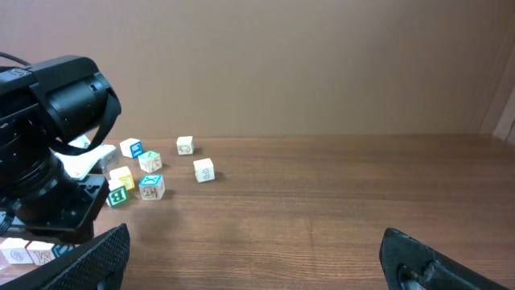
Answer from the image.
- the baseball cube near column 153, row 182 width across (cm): 3.8
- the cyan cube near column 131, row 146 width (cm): 4.1
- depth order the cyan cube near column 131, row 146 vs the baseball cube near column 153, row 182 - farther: cyan cube
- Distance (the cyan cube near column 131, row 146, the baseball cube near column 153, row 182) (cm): 17.3
